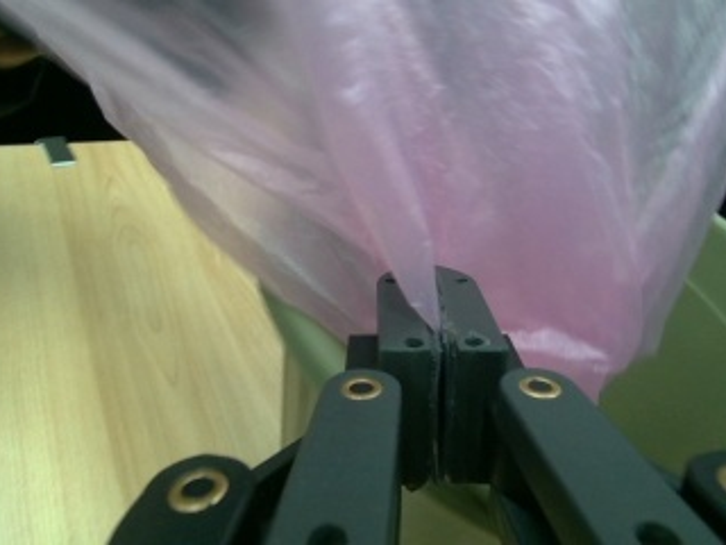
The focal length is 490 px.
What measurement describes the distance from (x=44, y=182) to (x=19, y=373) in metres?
0.213

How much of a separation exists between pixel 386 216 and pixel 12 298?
0.340 metres

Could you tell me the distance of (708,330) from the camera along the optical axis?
0.718 ft

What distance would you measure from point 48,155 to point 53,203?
0.253 feet

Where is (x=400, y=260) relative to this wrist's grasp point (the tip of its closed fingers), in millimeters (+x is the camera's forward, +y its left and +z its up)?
(2, 5, 9)

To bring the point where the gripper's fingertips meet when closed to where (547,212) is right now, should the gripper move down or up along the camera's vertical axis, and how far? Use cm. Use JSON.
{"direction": "up", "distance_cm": 2.5}

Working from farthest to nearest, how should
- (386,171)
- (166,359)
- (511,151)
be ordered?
(166,359), (511,151), (386,171)

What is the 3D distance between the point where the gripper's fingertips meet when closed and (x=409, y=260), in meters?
0.010

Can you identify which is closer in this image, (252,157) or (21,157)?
(252,157)

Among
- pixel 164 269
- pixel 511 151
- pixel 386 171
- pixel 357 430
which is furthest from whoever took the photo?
pixel 164 269

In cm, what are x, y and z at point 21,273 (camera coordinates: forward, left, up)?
(36.7, 24.8, -0.1)

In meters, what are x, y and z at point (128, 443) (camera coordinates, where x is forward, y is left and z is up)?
(0.288, 0.135, -0.099)

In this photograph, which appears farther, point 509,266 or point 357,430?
point 509,266

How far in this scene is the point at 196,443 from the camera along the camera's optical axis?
0.974 feet

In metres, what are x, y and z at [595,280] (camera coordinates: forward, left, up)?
(0.152, -0.073, -0.002)

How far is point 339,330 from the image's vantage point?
0.133 metres

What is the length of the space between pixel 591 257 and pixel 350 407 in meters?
0.115

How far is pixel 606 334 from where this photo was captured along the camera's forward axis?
15.3cm

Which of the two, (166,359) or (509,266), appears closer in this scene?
(509,266)

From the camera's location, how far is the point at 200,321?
1.205 feet

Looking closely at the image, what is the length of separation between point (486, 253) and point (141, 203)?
39.3cm

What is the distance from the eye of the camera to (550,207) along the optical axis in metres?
0.148

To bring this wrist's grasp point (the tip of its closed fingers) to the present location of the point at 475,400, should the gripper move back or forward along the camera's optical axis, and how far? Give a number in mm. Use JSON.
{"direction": "back", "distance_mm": 33}

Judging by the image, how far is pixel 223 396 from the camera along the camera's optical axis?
32.5 centimetres

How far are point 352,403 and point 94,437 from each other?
0.917ft

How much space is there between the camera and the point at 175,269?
402 mm

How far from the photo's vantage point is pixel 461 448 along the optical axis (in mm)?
81
